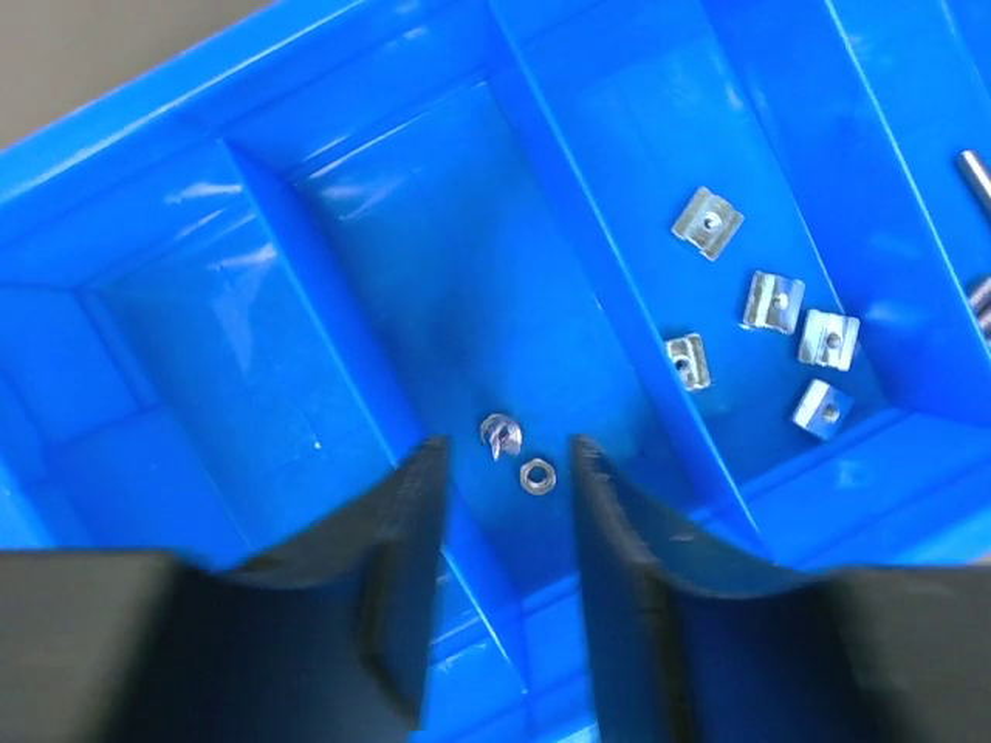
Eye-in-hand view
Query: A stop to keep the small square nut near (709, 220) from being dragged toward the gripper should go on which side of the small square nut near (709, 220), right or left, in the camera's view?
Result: left
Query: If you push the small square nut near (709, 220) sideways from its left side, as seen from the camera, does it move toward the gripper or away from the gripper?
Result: away from the gripper
